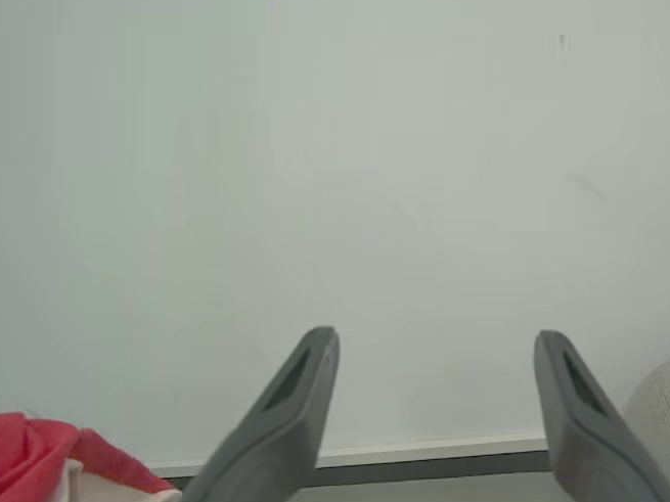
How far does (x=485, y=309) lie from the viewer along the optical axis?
0.635 metres

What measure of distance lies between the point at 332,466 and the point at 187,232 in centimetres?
41.4

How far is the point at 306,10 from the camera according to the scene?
58.5 centimetres

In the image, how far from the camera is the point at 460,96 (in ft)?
1.853

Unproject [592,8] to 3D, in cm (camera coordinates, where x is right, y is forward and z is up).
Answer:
(26.4, 50.0, 25.4)

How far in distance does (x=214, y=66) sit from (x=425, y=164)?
0.263 meters

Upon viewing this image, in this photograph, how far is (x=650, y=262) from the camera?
55.7 centimetres

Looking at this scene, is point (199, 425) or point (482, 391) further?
point (199, 425)

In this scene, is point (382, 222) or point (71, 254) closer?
point (382, 222)

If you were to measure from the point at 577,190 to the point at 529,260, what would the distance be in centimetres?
10.2

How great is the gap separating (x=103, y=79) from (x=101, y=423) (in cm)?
53.4

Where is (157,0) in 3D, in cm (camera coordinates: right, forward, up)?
(-19.1, 62.8, 27.4)

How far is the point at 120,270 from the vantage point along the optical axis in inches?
29.87

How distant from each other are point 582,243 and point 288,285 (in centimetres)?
38.9

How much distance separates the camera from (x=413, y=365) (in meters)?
0.692

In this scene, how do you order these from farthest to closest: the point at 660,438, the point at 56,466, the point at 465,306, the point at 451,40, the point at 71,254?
1. the point at 71,254
2. the point at 465,306
3. the point at 451,40
4. the point at 660,438
5. the point at 56,466

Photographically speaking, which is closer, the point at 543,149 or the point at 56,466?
the point at 56,466

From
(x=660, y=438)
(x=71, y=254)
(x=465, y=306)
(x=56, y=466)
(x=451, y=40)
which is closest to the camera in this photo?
(x=56, y=466)

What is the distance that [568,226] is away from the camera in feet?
1.879

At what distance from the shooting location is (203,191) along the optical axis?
688 mm

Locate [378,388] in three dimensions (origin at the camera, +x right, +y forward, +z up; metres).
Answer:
(0.061, 0.720, -0.202)

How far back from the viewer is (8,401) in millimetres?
899

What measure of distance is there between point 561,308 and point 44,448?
1.852 feet
